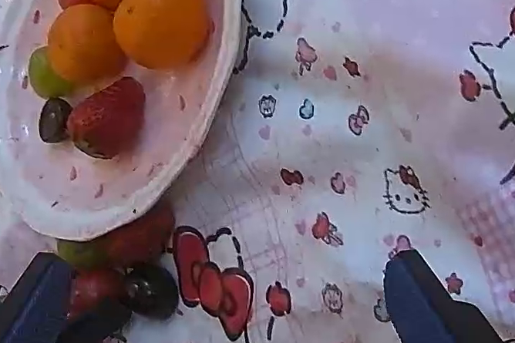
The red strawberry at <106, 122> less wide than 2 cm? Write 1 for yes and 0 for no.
0
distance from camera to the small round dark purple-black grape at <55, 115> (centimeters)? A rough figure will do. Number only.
26
